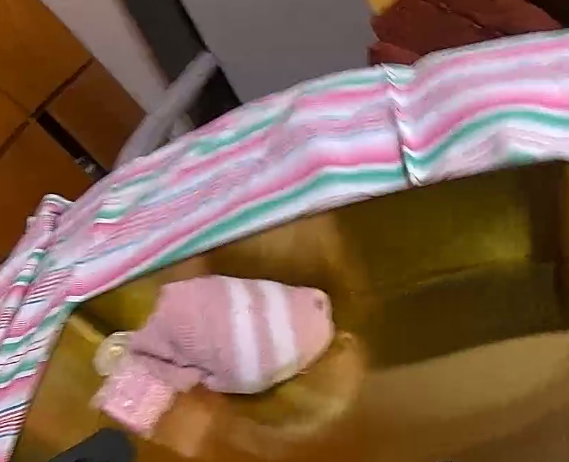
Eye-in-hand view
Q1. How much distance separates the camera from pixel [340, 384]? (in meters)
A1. About 0.162 meters from the camera.

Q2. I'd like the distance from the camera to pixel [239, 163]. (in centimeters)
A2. 35.0 centimeters.

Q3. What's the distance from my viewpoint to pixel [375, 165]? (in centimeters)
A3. The depth is 25.8 centimeters.

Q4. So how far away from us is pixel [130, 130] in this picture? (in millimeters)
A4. Its depth is about 1335 millimeters.

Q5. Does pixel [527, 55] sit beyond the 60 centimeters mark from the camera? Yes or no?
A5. No.

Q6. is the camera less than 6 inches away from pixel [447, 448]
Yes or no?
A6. Yes.

